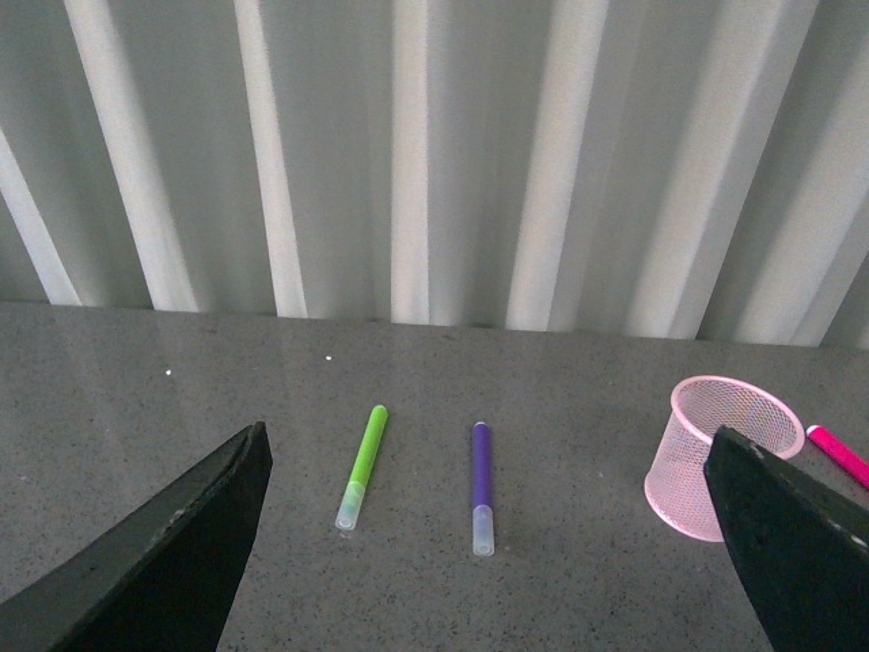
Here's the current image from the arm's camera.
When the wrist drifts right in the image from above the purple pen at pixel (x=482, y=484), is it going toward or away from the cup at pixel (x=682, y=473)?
toward
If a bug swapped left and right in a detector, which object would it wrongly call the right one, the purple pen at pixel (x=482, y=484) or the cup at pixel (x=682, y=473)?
the purple pen
